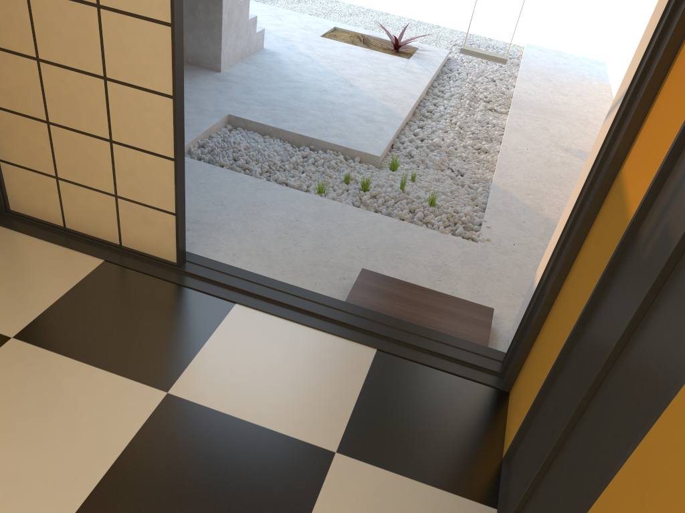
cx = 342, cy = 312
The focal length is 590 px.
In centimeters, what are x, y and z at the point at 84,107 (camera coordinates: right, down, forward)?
(-105, -84, 241)

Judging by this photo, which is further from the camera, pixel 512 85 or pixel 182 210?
pixel 512 85

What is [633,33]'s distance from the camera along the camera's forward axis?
21.9 feet

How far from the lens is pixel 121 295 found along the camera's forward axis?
8.41 feet

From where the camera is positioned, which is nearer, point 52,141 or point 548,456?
point 548,456

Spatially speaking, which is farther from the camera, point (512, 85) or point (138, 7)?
point (512, 85)

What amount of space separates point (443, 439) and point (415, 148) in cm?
301

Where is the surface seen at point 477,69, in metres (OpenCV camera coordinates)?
(1.54, -2.77, 6.72)

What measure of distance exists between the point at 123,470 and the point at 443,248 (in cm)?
228

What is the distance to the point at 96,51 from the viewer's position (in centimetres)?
225

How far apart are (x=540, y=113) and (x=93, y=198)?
15.2 feet

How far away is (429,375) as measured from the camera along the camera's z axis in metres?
2.48

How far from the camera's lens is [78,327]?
7.79 ft

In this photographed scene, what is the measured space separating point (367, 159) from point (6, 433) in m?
3.10

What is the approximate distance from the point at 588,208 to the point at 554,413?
0.69m

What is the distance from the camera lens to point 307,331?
2.57 meters

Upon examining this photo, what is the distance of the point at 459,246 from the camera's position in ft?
11.8

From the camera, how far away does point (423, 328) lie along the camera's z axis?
271 centimetres

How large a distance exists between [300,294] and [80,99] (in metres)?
1.22

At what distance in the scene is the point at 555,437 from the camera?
1680 mm

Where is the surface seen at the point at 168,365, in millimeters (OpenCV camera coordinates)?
(-674, 208, 2292)

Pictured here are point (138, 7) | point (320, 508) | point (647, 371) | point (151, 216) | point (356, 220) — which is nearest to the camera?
point (647, 371)

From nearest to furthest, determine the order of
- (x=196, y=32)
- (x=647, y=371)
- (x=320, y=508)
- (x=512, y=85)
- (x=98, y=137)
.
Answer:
(x=647, y=371), (x=320, y=508), (x=98, y=137), (x=196, y=32), (x=512, y=85)
